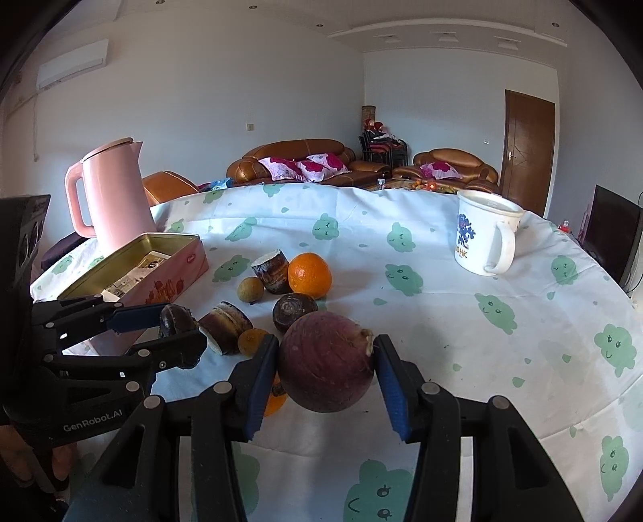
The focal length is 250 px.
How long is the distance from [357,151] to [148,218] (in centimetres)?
421.8

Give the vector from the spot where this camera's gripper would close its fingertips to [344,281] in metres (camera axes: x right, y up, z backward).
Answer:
(0.021, 0.031, -0.146)

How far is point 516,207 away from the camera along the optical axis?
253 mm

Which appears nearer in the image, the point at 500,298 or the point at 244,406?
the point at 244,406

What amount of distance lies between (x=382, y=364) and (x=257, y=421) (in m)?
0.054

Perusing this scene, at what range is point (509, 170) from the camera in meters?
2.787

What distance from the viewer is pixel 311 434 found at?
13.3 centimetres

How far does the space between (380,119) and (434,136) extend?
1061 mm

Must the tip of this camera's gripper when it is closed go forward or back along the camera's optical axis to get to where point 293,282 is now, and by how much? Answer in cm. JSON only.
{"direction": "forward", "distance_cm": 11.1}

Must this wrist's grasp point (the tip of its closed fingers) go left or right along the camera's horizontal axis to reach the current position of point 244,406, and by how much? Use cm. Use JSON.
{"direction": "left", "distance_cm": 2.7}

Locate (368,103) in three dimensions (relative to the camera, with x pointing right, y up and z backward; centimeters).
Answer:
(82.5, 323.9, -372.8)

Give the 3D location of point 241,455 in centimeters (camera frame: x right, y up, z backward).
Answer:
(-5.1, -11.1, -11.7)

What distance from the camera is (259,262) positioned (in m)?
0.255

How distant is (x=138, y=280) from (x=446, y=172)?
11.276ft

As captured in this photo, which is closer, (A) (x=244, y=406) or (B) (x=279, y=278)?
(A) (x=244, y=406)

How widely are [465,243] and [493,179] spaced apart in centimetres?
352.1

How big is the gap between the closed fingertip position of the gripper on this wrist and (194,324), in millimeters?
91

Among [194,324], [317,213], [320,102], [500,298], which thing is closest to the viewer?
[194,324]

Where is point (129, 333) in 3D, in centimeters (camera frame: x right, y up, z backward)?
(-19.8, -5.8, -18.8)

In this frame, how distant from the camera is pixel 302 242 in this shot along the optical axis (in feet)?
1.174

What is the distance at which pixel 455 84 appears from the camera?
102.99 inches

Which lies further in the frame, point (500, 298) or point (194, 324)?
point (500, 298)

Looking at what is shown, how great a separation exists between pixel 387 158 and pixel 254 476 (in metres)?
4.105

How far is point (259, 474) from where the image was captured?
4.23 inches

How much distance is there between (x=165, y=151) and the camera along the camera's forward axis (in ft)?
6.132

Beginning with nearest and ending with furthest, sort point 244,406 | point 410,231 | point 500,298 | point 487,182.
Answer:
point 244,406 → point 500,298 → point 410,231 → point 487,182

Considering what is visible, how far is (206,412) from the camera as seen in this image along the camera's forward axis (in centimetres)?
6.0
